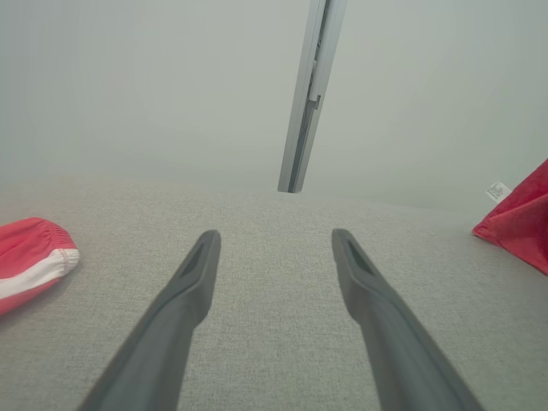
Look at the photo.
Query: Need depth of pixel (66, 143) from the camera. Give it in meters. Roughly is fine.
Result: 0.68 meters
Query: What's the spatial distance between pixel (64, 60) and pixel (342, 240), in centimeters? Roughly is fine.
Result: 76 centimeters
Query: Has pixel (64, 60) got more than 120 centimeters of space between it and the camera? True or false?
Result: False
